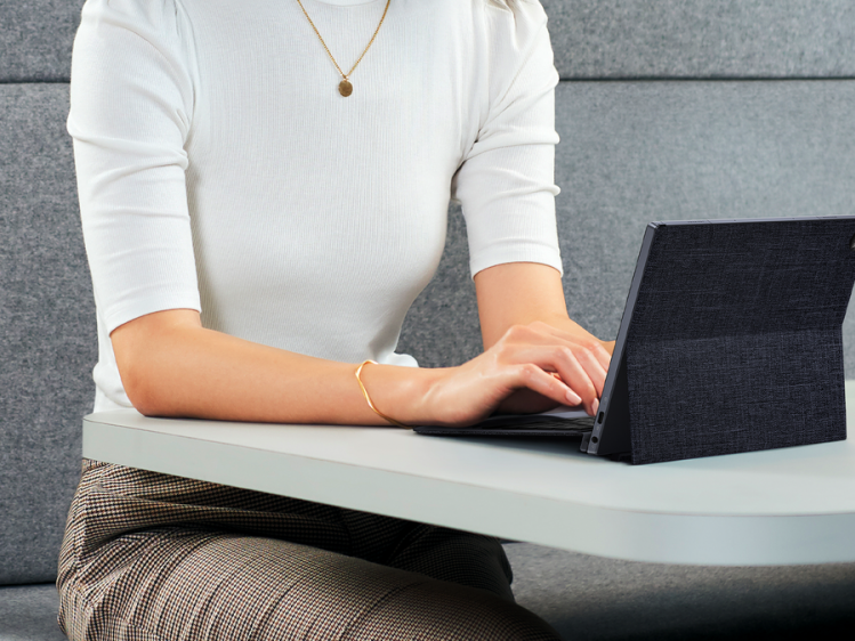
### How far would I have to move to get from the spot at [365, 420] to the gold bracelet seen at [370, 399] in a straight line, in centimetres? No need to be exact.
Best guess: 2 cm.

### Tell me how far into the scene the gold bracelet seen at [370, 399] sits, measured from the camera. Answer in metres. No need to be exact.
Roughly 1.44 m.

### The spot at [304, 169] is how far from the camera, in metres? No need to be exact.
Estimated at 1.85 m.

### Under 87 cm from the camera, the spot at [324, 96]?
no

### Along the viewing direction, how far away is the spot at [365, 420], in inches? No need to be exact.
Somewhere near 57 in.

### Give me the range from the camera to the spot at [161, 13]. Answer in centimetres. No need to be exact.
About 175 cm.

